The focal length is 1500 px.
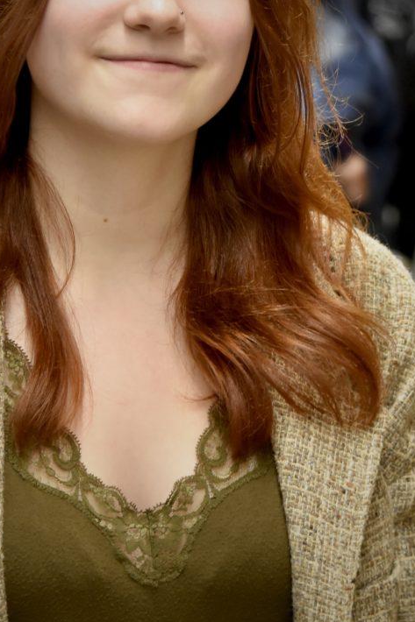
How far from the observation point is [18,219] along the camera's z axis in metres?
1.46

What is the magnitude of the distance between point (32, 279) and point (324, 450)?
0.32m

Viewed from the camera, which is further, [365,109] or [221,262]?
[365,109]

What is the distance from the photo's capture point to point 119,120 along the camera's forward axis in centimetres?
134

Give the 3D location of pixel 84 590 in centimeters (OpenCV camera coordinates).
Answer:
(-11, 25, 133)

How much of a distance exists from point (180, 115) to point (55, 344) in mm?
246

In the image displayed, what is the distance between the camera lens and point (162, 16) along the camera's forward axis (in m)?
1.30

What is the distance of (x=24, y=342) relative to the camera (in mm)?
1425

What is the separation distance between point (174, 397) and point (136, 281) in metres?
0.13

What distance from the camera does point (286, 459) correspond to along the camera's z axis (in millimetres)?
1402

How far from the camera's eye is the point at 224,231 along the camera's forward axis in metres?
1.55

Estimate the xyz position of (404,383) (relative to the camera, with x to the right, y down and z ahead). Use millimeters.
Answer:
(191, 70, 1460)

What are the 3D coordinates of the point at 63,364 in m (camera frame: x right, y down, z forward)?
(-0.13, 0.05, 1.40)

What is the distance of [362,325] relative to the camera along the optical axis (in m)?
1.46

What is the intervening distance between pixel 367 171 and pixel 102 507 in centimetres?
290

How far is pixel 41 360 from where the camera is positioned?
54.9 inches

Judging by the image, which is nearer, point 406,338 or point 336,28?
point 406,338

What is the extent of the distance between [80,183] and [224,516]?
1.14ft

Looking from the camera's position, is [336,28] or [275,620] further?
[336,28]

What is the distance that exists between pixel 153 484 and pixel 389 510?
0.23m

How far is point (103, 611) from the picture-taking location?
1336 millimetres
